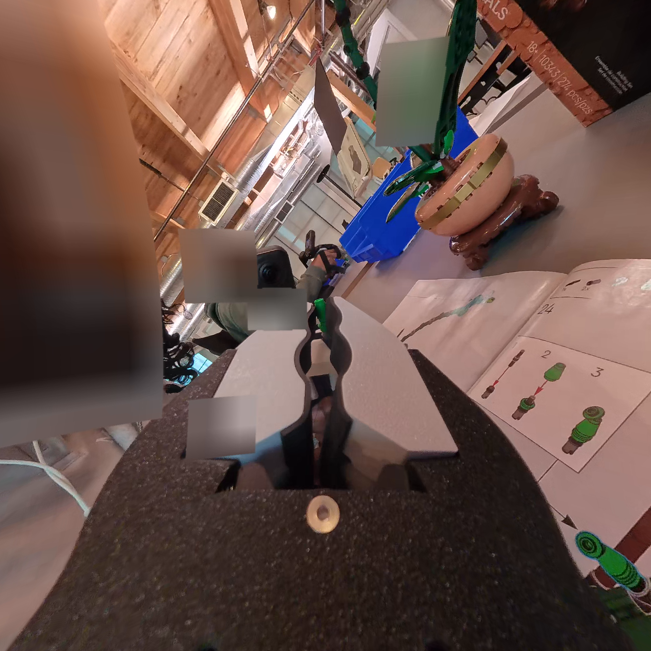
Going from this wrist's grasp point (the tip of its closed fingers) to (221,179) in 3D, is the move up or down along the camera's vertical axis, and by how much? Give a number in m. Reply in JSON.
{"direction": "up", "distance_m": 2.192}

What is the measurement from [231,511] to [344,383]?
0.139ft

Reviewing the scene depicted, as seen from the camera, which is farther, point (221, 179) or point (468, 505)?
point (221, 179)

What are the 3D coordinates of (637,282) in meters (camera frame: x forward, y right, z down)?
(0.115, 0.132, -0.018)

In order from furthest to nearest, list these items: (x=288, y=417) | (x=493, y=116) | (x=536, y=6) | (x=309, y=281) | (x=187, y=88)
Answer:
1. (x=187, y=88)
2. (x=309, y=281)
3. (x=493, y=116)
4. (x=536, y=6)
5. (x=288, y=417)

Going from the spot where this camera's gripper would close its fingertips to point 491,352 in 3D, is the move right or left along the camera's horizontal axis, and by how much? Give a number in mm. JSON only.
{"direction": "right", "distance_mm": 99}

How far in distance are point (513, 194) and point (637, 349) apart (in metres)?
0.158

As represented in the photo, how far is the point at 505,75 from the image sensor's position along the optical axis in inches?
91.90

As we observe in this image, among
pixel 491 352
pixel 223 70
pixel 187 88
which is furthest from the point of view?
pixel 223 70

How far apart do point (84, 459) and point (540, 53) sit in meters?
0.494

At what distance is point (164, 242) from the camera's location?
4.458 meters

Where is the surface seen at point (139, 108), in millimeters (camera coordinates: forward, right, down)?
(2844, -1937, -2262)

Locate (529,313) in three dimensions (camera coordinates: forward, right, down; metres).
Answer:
(0.157, 0.117, -0.007)

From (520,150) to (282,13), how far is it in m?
5.145

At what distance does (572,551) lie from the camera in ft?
0.267

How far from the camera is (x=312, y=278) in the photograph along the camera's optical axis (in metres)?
0.871

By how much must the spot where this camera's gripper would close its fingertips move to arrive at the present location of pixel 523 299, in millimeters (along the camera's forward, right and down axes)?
(25, 123, -6)

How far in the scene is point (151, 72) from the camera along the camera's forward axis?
275.3 centimetres

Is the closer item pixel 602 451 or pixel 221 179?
pixel 602 451

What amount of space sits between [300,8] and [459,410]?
560.6 centimetres

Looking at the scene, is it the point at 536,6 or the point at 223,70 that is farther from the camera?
the point at 223,70

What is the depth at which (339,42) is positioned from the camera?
153.59 inches

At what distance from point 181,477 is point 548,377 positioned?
0.477ft

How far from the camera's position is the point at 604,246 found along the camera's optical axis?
143mm

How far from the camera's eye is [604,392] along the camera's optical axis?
10.1 centimetres

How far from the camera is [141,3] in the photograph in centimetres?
232.4

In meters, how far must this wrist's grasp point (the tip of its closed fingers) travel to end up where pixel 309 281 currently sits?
0.753
